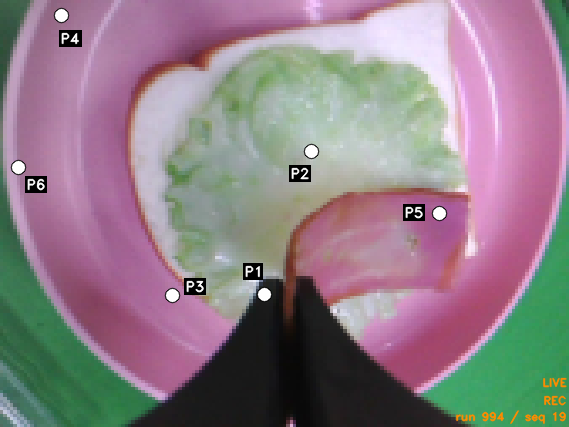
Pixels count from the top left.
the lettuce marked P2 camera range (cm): 16
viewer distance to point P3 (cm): 17
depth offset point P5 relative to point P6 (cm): 3
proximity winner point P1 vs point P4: point P1
